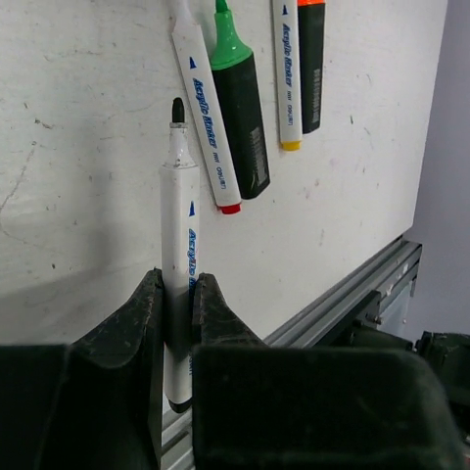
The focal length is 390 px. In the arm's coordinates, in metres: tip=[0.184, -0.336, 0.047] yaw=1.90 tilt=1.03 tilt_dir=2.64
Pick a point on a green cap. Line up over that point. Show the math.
Green cap: at (230, 53)
Where the gripper would land: (127, 263)
Gap right in the image ≈ 0.051 m
Gap up in the image ≈ 0.090 m
Image right, in the arm's axes = (cos(yaw), sin(yaw)) = (cos(1.90), sin(1.90)) = (-0.323, 0.946)
Image up, in the arm's axes = (-sin(yaw), cos(yaw)) = (-0.946, -0.323)
Move = gap right × image right + gap up × image up = 0.051 × (-0.323, 0.946) + 0.090 × (-0.946, -0.323) = (-0.102, 0.019) m
Goal = tip + move = (0.184, -0.336) + (-0.102, 0.019) = (0.082, -0.317) m
Distance to move = √((-0.102)² + 0.019²) = 0.104 m
Lined up before moving (within 0.02 m)? 0.104 ≥ 0.02, so no
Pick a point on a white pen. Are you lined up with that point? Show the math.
White pen: at (178, 171)
Where the gripper would land: (127, 263)
Gap right in the image ≈ -0.017 m, ignoring height (the point only appears right of the landing spot because of the viewpoint)
Gap up in the image ≈ 0.044 m
Image right, in the arm's axes = (cos(yaw), sin(yaw)) = (cos(1.90), sin(1.90)) = (-0.323, 0.946)
Image up, in the arm's axes = (-sin(yaw), cos(yaw)) = (-0.946, -0.323)
Move = gap right × image right + gap up × image up = -0.017 × (-0.323, 0.946) + 0.044 × (-0.946, -0.323) = (-0.036, -0.030) m
Goal = tip + move = (0.184, -0.336) + (-0.036, -0.030) = (0.148, -0.366) m
Distance to move = √((-0.036)² + (-0.030)²) = 0.047 m
Lined up (within 0.02 m)? 0.047 ≥ 0.02, so no
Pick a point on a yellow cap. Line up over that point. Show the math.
Yellow cap: at (289, 146)
Where the gripper would land: (127, 263)
Gap right in the image ≈ 0.123 m
Gap up in the image ≈ 0.047 m
Image right, in the arm's axes = (cos(yaw), sin(yaw)) = (cos(1.90), sin(1.90)) = (-0.323, 0.946)
Image up, in the arm's axes = (-sin(yaw), cos(yaw)) = (-0.946, -0.323)
Move = gap right × image right + gap up × image up = 0.123 × (-0.323, 0.946) + 0.047 × (-0.946, -0.323) = (-0.084, 0.101) m
Goal = tip + move = (0.184, -0.336) + (-0.084, 0.101) = (0.100, -0.235) m
Distance to move = √((-0.084)² + 0.101²) = 0.131 m
Lined up before moving (within 0.02 m)? 0.131 ≥ 0.02, so no
